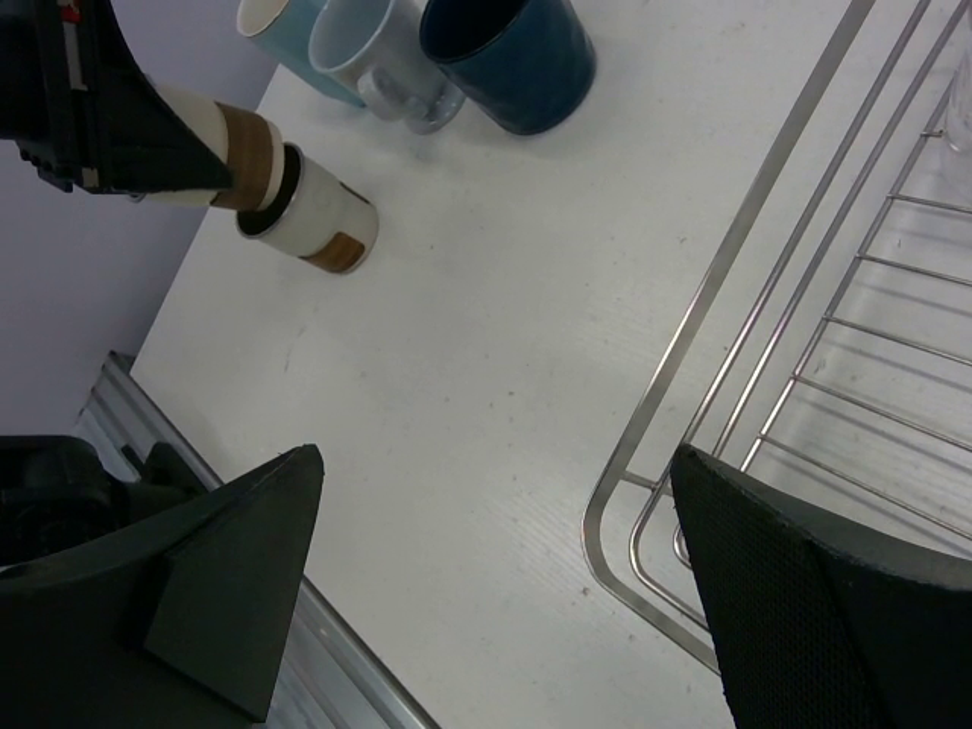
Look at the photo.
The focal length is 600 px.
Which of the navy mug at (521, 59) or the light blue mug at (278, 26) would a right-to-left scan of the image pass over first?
The navy mug
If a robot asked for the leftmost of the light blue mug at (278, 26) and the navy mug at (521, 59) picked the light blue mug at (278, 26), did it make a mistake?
No
